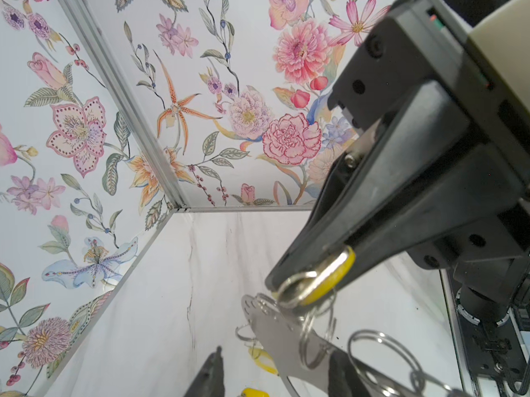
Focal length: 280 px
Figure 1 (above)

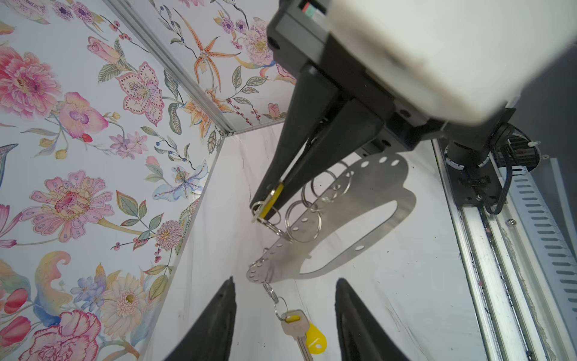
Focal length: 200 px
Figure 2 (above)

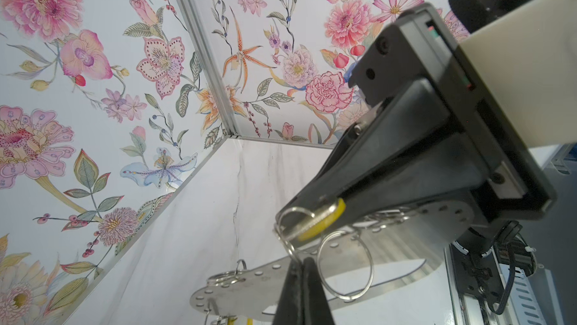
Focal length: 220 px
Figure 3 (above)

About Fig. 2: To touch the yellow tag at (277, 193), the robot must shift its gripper 0.3 cm left, 3.1 cm up and 3.2 cm forward.
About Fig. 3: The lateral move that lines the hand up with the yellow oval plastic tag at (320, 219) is 0.7 cm right.
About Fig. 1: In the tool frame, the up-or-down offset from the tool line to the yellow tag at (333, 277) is 3.5 cm up.
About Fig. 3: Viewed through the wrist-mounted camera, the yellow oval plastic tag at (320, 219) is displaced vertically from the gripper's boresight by 3.0 cm up.
